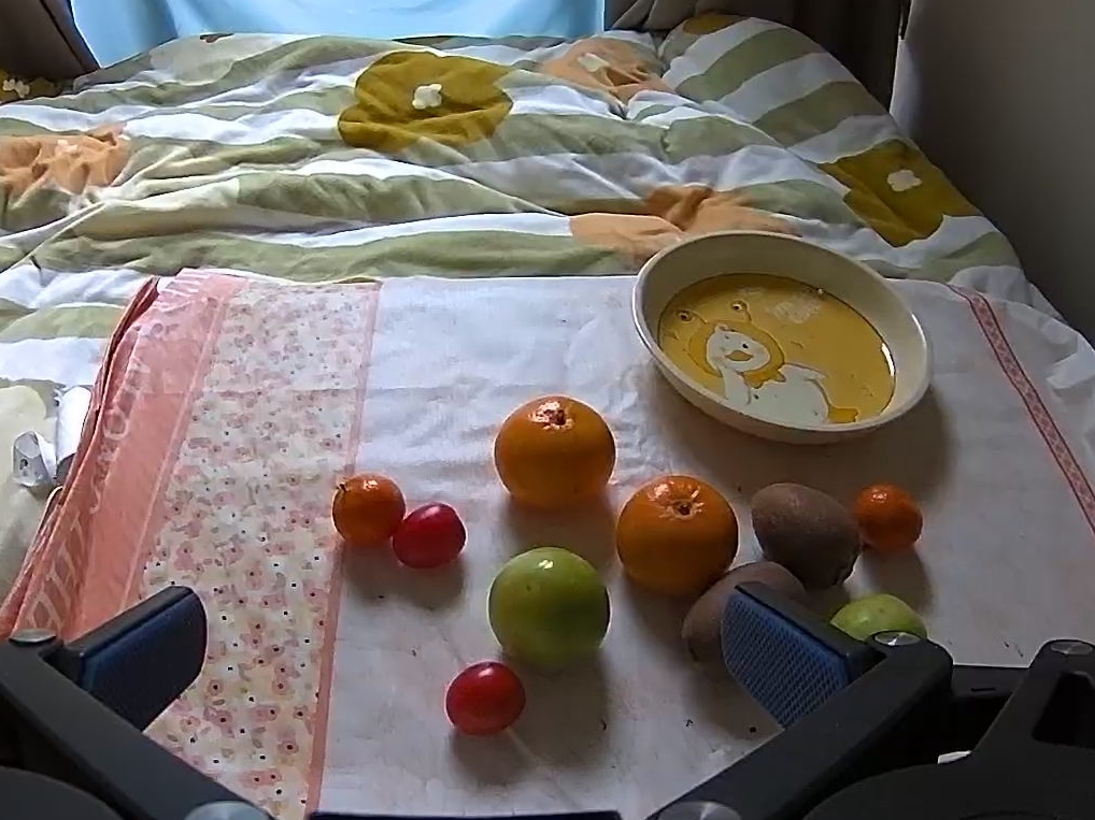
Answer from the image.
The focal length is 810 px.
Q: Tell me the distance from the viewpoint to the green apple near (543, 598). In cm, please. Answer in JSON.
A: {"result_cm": 32.8}
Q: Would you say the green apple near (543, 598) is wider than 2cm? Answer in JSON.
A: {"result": true}
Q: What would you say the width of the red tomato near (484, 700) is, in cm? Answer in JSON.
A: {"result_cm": 3.3}
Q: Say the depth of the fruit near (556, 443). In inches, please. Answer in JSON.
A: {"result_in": 15.3}
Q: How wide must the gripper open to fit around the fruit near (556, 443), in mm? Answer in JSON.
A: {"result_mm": 60}
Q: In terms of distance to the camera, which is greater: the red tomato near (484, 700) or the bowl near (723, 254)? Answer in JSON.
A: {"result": "bowl"}
